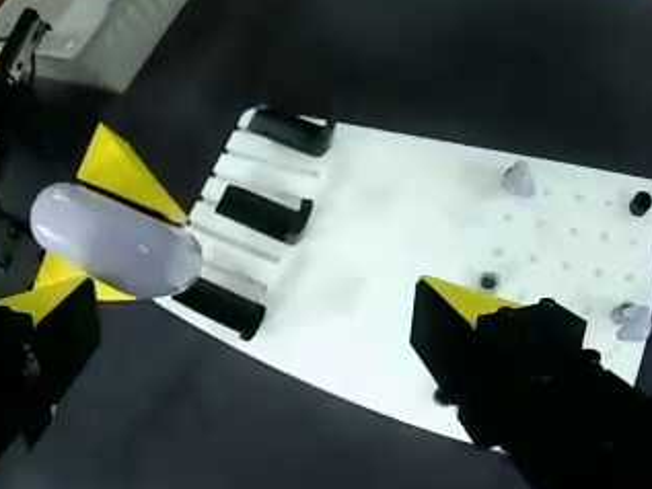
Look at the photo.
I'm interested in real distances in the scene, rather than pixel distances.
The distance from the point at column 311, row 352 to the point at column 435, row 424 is 8.0 cm.
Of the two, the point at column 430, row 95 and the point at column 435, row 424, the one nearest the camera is the point at column 435, row 424.
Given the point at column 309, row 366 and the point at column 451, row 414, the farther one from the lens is the point at column 309, row 366.
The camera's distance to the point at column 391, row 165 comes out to 26.4 cm.
